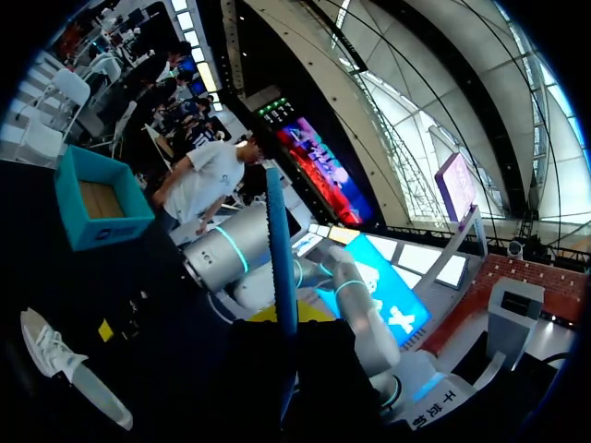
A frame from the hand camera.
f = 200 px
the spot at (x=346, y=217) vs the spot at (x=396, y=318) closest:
The spot at (x=396, y=318)
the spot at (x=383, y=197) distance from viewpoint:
5.73 meters
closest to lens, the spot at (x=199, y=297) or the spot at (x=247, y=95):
The spot at (x=199, y=297)
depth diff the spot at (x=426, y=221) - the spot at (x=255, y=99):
-0.90 meters
